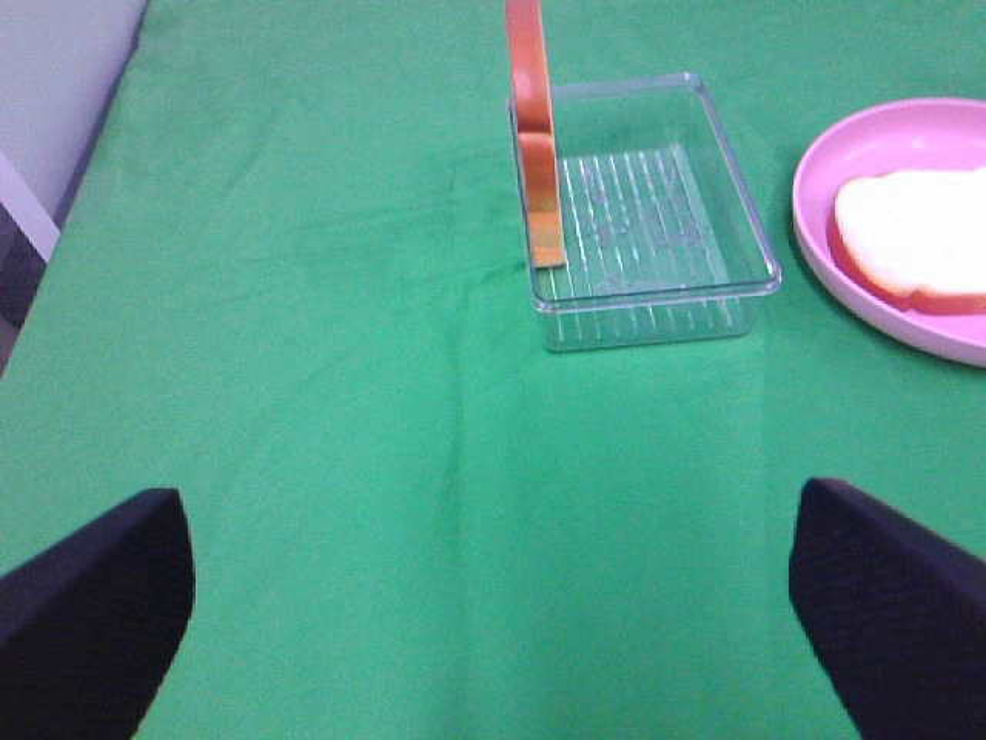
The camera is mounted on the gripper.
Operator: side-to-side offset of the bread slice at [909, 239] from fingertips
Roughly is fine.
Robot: right: 25 centimetres
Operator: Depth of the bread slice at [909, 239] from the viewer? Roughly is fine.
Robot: 44 centimetres
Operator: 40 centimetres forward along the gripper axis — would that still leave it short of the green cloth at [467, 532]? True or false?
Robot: false
